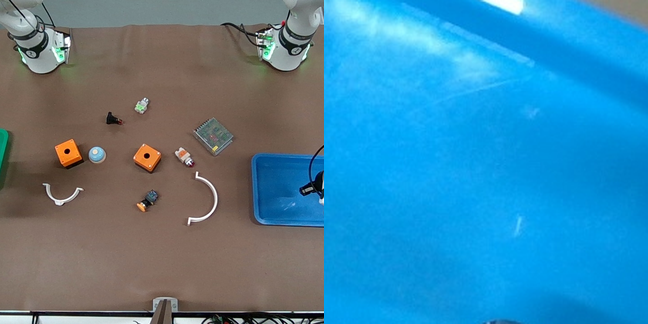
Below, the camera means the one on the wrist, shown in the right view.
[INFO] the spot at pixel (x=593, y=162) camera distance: 221 mm
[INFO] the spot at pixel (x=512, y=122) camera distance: 223 mm
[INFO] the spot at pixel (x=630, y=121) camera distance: 217 mm
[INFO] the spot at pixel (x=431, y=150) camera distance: 229 mm
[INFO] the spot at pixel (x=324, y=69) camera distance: 230 mm
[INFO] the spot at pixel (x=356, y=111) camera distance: 231 mm
